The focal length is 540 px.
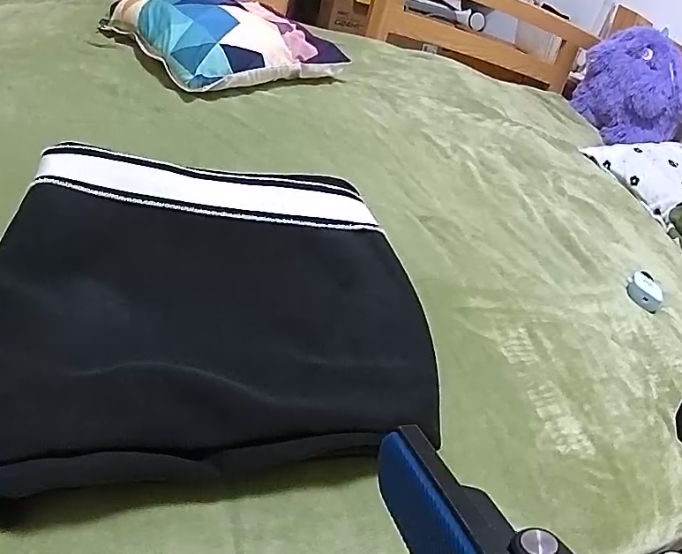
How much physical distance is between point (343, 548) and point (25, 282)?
0.925 feet

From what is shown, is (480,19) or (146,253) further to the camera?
(480,19)

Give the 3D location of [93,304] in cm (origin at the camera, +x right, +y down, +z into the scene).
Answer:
(-16.5, 1.9, 33.8)

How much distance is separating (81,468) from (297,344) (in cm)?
16.9

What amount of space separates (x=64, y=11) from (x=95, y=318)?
88.9 centimetres

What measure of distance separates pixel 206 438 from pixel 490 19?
249.5 centimetres

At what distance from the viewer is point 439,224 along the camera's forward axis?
0.678m

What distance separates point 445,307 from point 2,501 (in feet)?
1.412

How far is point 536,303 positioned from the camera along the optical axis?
0.613 meters

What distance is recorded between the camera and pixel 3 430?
23.8 cm

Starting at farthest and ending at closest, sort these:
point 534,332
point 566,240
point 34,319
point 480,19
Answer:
point 480,19 > point 566,240 > point 534,332 > point 34,319

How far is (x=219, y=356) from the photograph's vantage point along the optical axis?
0.339 m

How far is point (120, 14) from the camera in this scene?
83.3 centimetres

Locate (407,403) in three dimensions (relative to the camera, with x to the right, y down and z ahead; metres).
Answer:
(0.048, 0.086, 0.368)

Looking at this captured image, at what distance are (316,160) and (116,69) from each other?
361 mm

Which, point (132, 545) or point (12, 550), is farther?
point (132, 545)

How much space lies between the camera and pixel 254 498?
1.032 ft

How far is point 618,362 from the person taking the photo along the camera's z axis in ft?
1.907

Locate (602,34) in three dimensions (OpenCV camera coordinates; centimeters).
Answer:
(96.0, -80.1, 159.3)

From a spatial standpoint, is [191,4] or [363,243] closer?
[363,243]

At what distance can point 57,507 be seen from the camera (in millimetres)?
258

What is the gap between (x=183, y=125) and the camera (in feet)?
2.176

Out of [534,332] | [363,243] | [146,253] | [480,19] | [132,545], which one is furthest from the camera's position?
[480,19]
